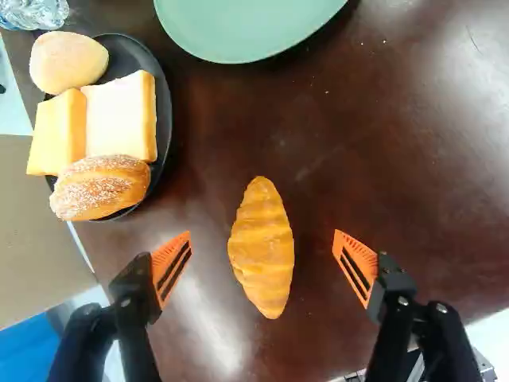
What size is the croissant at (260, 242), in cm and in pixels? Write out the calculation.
True size ≈ 13.4 cm
Edge pixels: (260, 177), (260, 312)
Apparent size = 312 - 177 = 135 px
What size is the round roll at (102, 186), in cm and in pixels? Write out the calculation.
True size ≈ 10.6 cm
Edge pixels: (52, 193), (149, 180)
Apparent size = sqrt((149 - 52)^2 + (193 - 180)^2) = 98 px
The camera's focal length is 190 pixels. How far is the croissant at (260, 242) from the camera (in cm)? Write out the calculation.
Depth = focal length * true size / apparent size = 190 * 13.4 / 135 = 18.9 cm
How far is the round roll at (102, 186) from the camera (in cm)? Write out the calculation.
Depth = focal length * true size / apparent size = 190 * 10.6 / 98 = 20.6 cm
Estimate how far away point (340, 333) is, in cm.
19.5
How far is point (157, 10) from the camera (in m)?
0.222
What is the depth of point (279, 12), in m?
0.197
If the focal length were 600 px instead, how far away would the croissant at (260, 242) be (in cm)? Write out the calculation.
Depth = focal length * true size / apparent size = 600 * 13.4 / 135 = 59.6 cm
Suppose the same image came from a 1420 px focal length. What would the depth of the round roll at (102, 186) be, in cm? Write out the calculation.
Depth = focal length * true size / apparent size = 1420 * 10.6 / 98 = 153.6 cm
